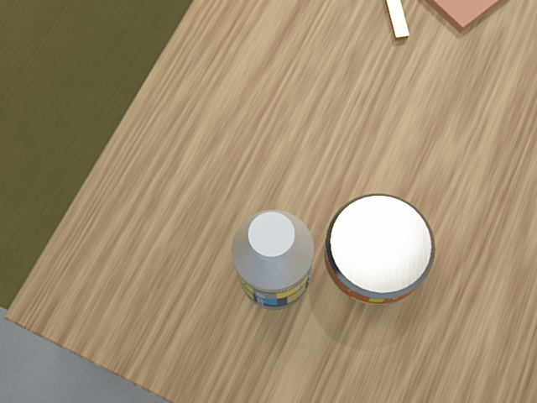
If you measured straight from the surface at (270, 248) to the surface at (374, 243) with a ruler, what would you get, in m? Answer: 0.12 m.
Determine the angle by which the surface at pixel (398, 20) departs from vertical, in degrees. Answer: 89°.
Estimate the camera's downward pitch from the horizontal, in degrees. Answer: 71°.
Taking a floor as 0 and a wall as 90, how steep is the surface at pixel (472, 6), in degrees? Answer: 0°.
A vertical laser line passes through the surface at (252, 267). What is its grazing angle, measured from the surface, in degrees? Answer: 34°.
